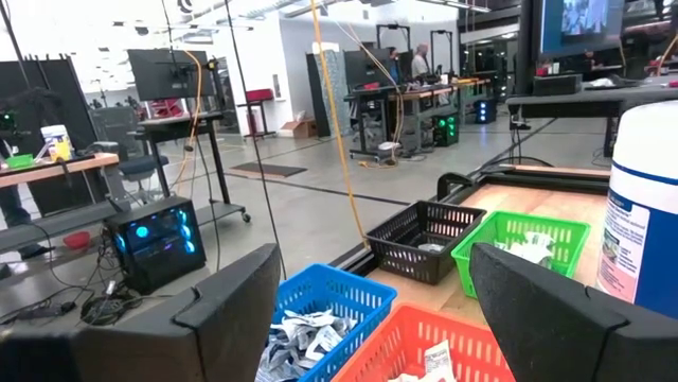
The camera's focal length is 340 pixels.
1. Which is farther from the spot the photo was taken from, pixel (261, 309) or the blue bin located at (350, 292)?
blue bin located at (350, 292)
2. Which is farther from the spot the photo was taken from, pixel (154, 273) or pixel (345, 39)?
pixel (345, 39)
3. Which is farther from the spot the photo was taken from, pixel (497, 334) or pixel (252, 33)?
pixel (252, 33)
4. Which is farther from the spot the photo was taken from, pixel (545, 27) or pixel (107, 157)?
pixel (107, 157)
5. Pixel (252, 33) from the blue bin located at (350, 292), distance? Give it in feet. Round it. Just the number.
18
